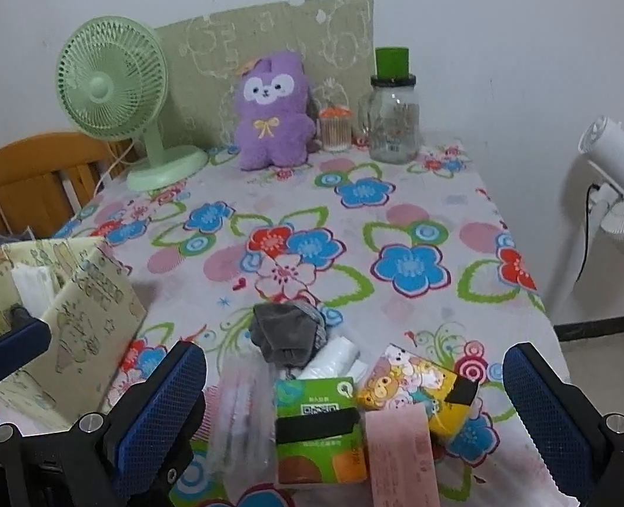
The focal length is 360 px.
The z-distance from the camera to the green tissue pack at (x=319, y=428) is 20.5 centimeters.
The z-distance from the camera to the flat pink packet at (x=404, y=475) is 17.9 centimeters.
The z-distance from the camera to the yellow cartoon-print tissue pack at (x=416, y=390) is 22.0 centimeters.
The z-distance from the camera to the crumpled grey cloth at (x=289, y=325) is 26.8 centimeters.
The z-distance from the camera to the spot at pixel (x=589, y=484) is 4.7 centimeters.
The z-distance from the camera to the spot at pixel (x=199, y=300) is 35.7 centimeters.
